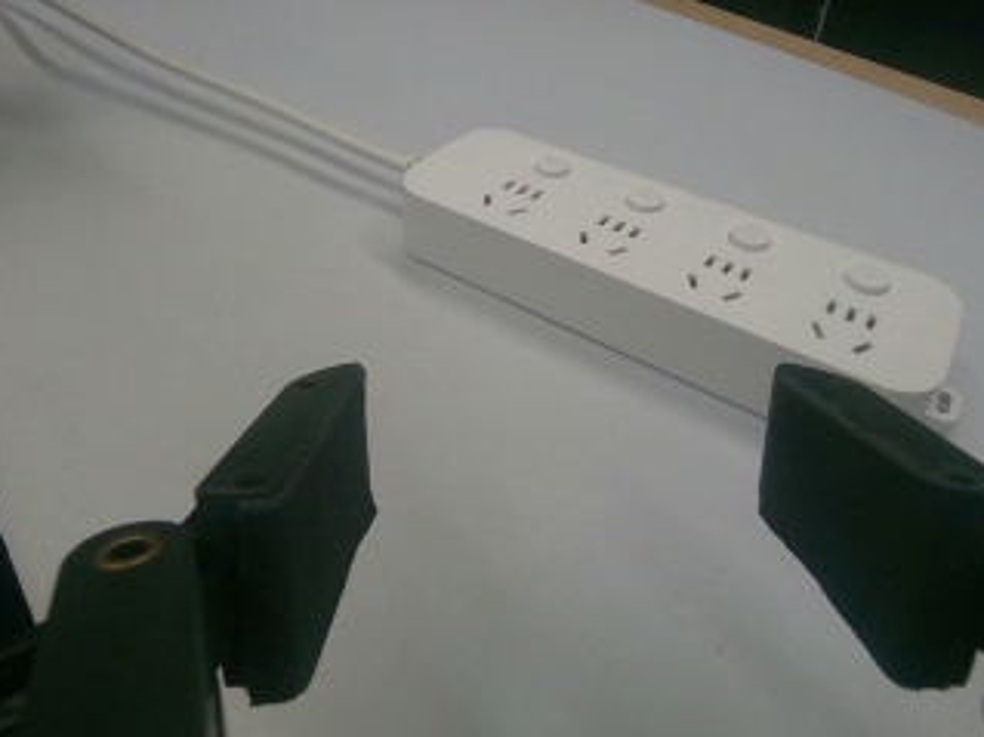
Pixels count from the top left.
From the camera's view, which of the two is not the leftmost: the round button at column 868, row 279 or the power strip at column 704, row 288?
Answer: the round button
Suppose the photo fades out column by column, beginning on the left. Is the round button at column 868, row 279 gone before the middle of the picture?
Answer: no
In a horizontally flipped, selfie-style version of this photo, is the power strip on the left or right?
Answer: left
